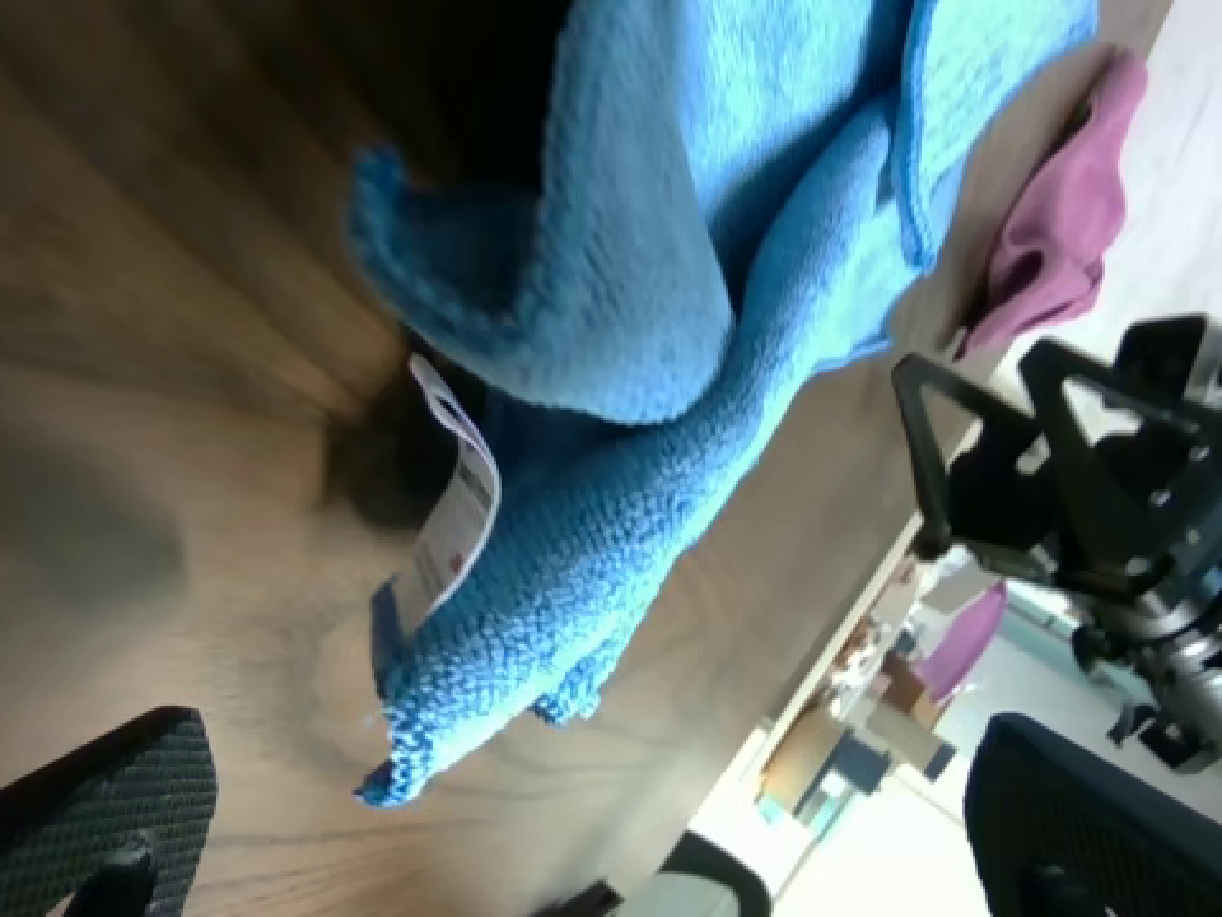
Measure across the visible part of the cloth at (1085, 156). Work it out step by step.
True size ≈ 18.2 cm
Edges: (1025, 328), (1124, 50)
Apparent size = √((1124 - 1025)² + (328 - 50)²) = 295 px
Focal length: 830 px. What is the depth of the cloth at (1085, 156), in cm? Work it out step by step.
Depth = focal length × true size / apparent size = 830 × 18.2 / 295 = 51.2 cm
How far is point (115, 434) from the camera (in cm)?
9.2
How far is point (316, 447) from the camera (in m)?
0.120
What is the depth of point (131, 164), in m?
0.077
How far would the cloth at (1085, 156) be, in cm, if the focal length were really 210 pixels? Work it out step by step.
Depth = focal length × true size / apparent size = 210 × 18.2 / 295 = 13.0 cm
